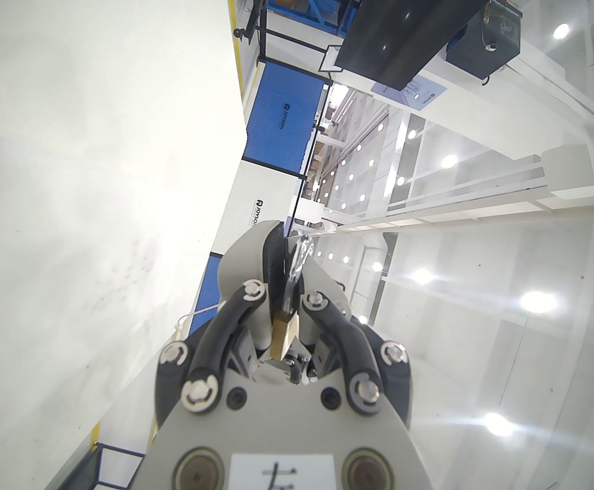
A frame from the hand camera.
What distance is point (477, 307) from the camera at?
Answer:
It's about 5.82 meters away.
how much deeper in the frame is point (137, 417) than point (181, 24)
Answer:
It's 2.34 meters deeper.
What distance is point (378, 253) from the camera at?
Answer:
I'd say 9.40 meters.
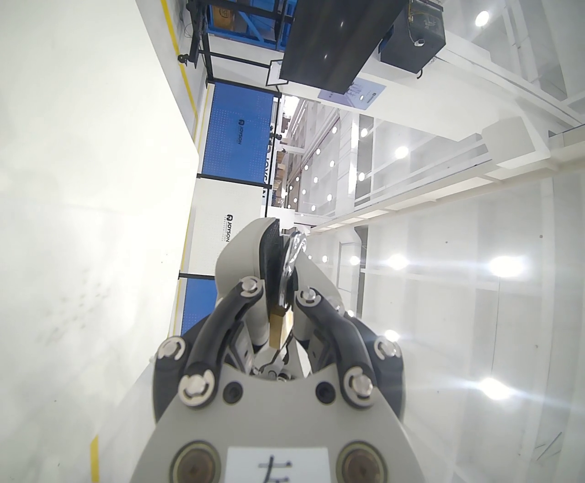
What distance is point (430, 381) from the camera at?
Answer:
It's about 6.49 meters away.
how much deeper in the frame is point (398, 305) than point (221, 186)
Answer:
It's 4.51 meters deeper.
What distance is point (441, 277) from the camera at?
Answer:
I'd say 6.43 meters.
